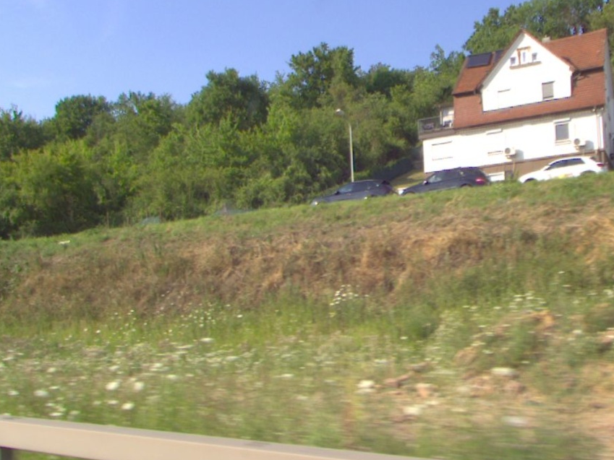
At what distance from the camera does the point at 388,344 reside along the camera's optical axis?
17.3 metres

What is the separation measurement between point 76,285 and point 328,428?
86.7ft

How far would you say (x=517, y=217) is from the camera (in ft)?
83.9

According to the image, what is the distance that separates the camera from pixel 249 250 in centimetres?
2949

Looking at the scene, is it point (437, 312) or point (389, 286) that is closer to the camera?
point (437, 312)

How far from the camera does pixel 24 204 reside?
6052cm

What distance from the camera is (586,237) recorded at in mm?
22123

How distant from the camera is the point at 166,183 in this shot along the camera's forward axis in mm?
61496

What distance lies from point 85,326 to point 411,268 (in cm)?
1200

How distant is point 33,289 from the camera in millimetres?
32067

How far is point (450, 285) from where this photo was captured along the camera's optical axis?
21637 mm

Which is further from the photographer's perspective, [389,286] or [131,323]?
[131,323]

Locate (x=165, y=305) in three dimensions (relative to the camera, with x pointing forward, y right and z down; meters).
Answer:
(28.02, -5.41, 2.83)

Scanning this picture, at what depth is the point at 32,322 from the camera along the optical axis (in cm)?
2854

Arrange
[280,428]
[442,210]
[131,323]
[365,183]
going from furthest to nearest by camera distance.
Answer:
[365,183], [442,210], [131,323], [280,428]

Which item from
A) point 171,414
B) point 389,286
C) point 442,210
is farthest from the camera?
point 442,210

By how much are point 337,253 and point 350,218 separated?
5468 millimetres

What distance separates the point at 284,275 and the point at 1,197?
41344mm

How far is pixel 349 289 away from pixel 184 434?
1515 cm

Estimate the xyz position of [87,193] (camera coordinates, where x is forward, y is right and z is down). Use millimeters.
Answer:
(63972, -18552, -2778)

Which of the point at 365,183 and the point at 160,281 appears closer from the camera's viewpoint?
the point at 160,281

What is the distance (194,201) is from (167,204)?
228 centimetres

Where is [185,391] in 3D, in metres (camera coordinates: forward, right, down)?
(7.86, -1.32, 1.71)
